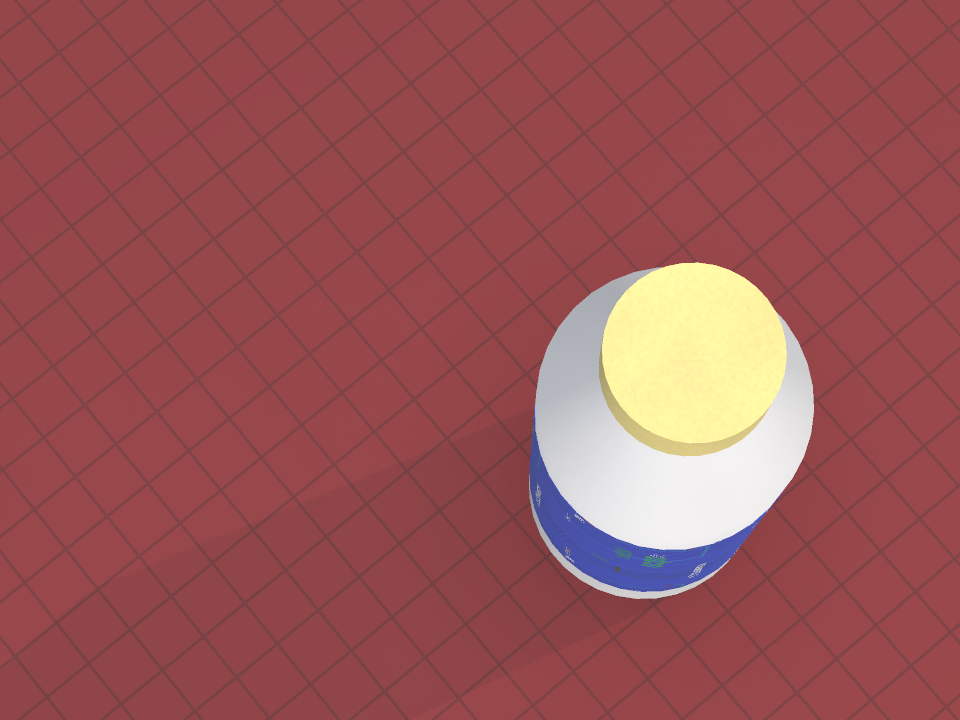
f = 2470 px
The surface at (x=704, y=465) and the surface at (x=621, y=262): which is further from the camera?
It would be the surface at (x=621, y=262).
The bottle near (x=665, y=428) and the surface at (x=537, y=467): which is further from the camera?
It would be the surface at (x=537, y=467).
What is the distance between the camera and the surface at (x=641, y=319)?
Somewhere near 402 mm.
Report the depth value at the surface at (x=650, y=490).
The camera is 426 mm from the surface at (x=650, y=490).
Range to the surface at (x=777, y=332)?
Somewhere near 401 mm.
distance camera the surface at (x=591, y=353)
That's 425 mm.
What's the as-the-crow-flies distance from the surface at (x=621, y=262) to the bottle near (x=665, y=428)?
The distance is about 157 mm.
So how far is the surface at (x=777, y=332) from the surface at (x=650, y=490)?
About 41 mm.
